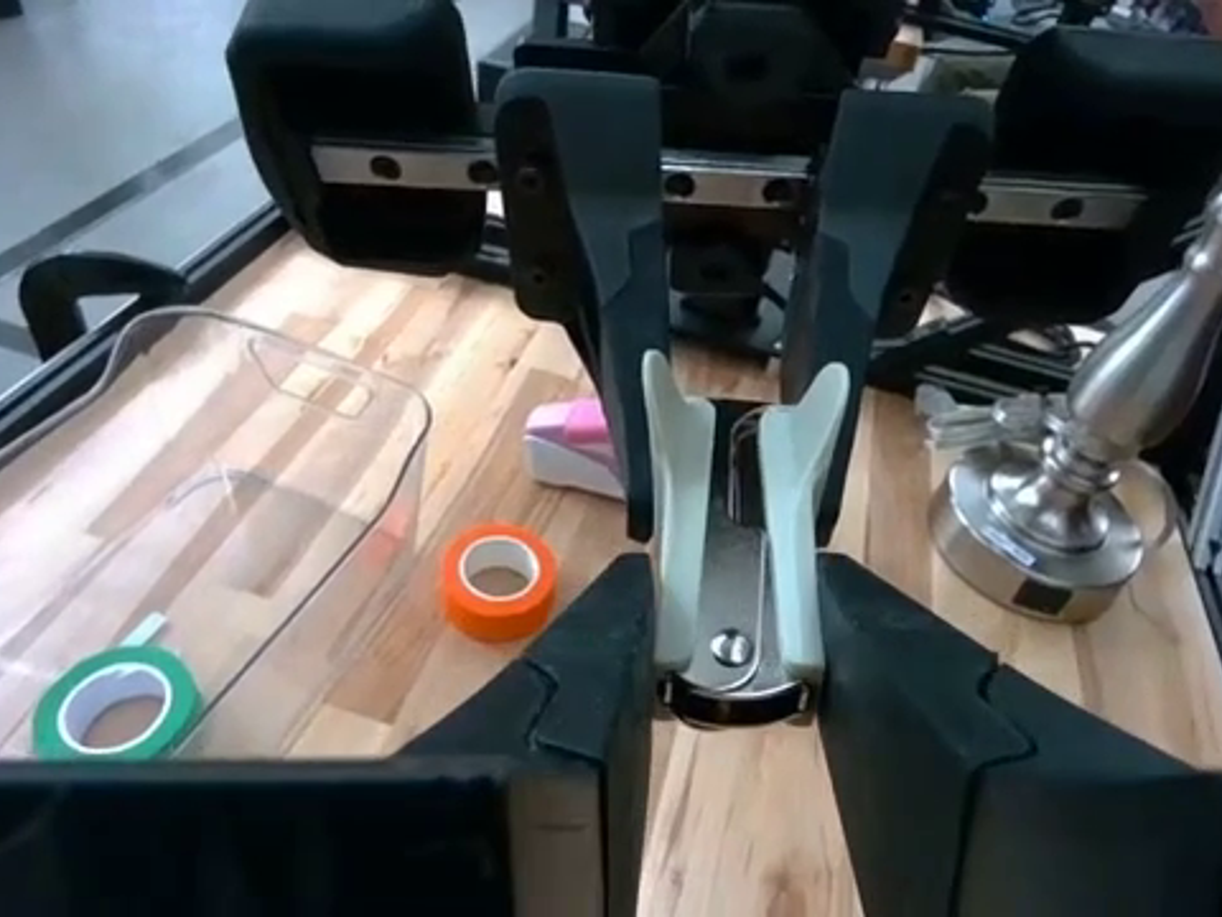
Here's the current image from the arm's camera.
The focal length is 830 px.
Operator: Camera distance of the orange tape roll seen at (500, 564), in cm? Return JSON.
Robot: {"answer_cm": 45.5}
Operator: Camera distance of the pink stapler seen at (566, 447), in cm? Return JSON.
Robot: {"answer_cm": 50.1}
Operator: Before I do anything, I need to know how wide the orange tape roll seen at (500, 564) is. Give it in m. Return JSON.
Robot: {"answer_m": 0.059}
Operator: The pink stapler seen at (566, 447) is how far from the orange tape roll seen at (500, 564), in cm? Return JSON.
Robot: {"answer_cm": 8.6}
